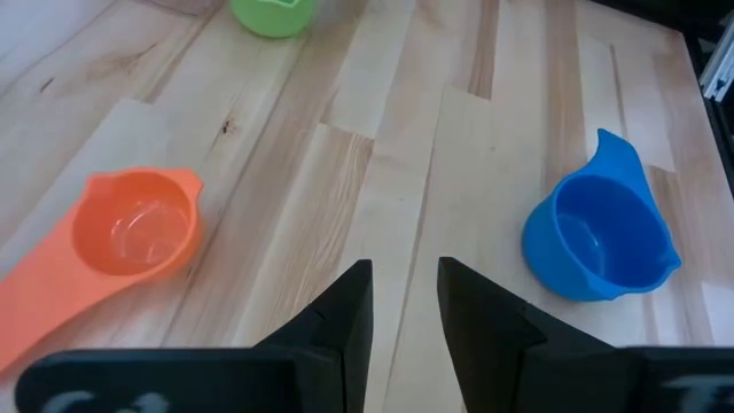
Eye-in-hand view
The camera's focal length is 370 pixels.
tool-frame up/down offset to the green cup at (276, 17) (cm; positive means up): 9.8
approach-axis distance from the gripper tips to the small orange plastic cup at (123, 240) (cm): 8.8
the green cup at (276, 17) depth along approach from fingertips (cm): 22.2
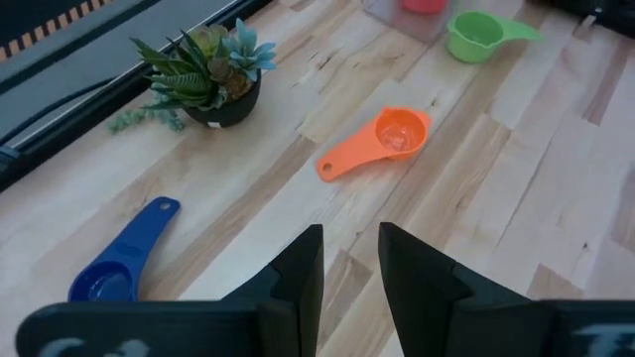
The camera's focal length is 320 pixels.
tool-frame up/down offset to the spiky green potted plant (cm; positive means up): 4.3
approach-axis distance from the gripper tips to the spiky green potted plant (cm): 23.0
the small orange plastic cup at (391, 138) depth along approach from fingertips (cm): 28.3
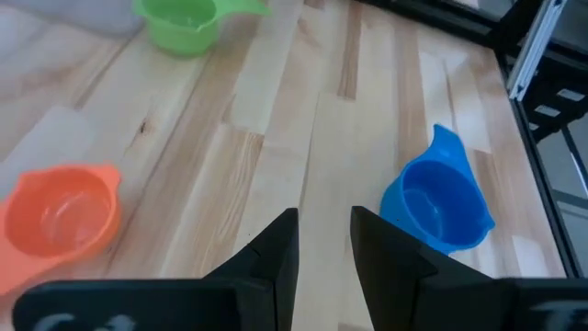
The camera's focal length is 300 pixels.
tool-frame up/down offset to the green cup at (178, 30) (cm; count up as positive): 8.3
approach-axis distance from the gripper tips to the small orange plastic cup at (60, 210) (cm): 8.0
the green cup at (178, 30) depth along approach from fingertips (cm): 20.8
